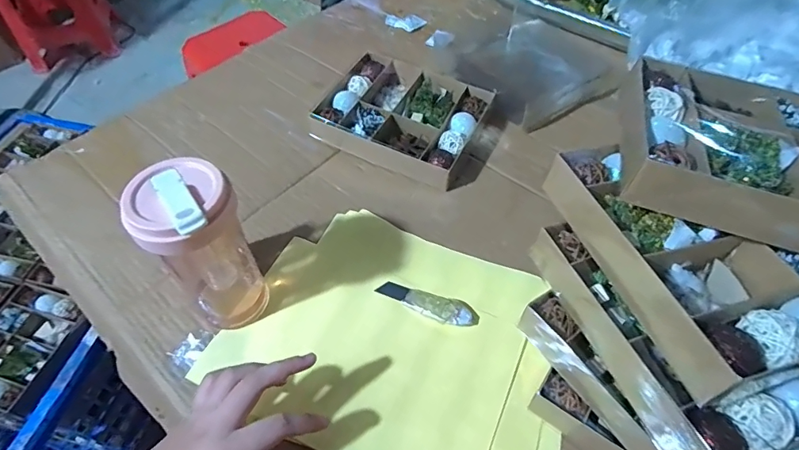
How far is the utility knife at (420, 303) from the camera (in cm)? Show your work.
Opposite edges: (375, 291), (479, 318)
Real size across the line of sight ≈ 11.2 cm
Apparent size = √((479 - 375)² + (318 - 291)²) = 107 px
Focal length ≈ 460 px
Distance from the camera = focal length × real size / apparent size = 460 × 11.2 / 107 = 48.1 cm
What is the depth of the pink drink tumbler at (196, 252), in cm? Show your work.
Opposite edges: (135, 175), (263, 311)
Real size across the line of sight ≈ 17.5 cm
Apparent size = √((263 - 135)² + (311 - 175)²) = 187 px
Distance from the camera = focal length × real size / apparent size = 460 × 17.5 / 187 = 43.0 cm
